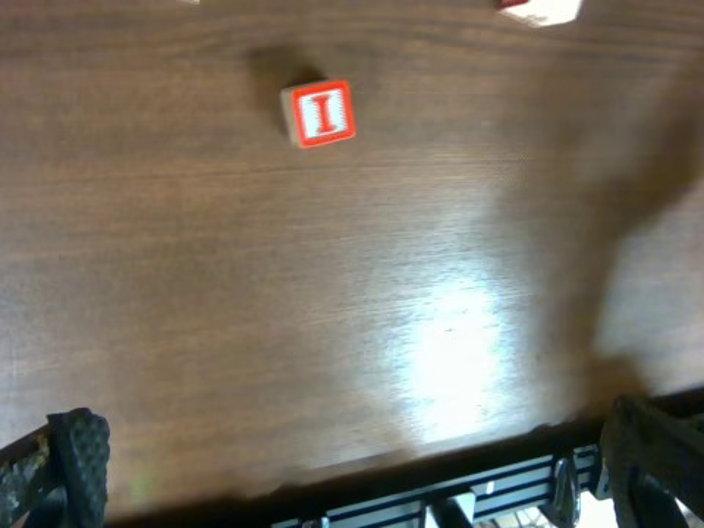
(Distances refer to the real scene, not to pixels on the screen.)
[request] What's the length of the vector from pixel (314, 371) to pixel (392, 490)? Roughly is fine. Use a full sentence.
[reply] The 3D distance between pixel (314, 371) and pixel (392, 490) comes to 14 cm.
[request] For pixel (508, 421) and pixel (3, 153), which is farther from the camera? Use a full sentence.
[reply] Out of pixel (508, 421) and pixel (3, 153), the one further from the camera is pixel (508, 421).
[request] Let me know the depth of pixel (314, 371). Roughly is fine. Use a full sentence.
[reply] From the viewpoint of this photo, pixel (314, 371) is 34 cm away.
